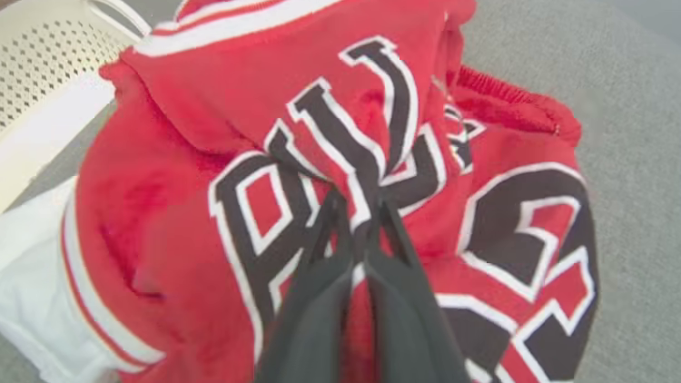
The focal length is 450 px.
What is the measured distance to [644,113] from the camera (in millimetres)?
265

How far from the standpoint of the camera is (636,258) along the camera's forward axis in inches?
8.73

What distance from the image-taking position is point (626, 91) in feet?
0.90

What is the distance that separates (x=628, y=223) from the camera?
0.753ft

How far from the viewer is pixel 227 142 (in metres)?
0.14

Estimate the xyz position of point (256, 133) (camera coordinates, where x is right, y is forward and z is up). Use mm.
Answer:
(-24, 128, 16)

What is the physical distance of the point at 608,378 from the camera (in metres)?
0.20

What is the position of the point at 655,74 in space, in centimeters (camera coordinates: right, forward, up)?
(21.5, 28.4, 8.0)

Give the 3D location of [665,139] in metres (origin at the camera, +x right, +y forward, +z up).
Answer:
(0.200, 0.257, 0.032)

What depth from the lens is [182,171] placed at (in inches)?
5.44

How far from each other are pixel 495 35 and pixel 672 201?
0.483 ft

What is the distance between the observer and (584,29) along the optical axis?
0.30 metres

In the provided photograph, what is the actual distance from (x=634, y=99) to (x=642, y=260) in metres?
0.11

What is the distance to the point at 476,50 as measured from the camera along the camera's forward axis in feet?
0.91
